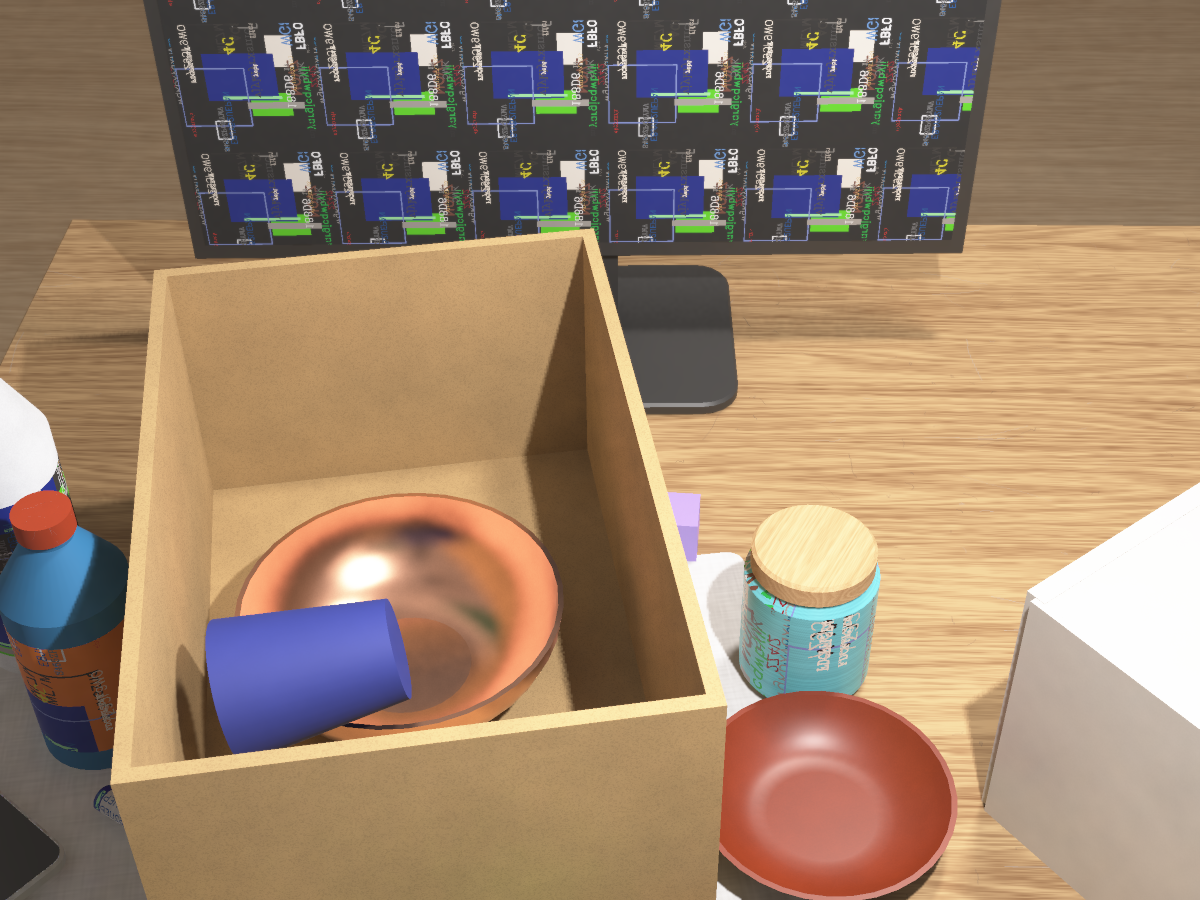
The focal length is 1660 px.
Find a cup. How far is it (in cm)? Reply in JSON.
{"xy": [304, 671], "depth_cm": 80.6}
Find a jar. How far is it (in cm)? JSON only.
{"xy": [808, 602], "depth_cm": 87.8}
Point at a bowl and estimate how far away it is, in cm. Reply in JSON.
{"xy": [439, 593], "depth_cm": 99.2}
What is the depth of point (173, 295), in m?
0.98
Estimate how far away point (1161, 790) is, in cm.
75.7
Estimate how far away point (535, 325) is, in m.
1.03
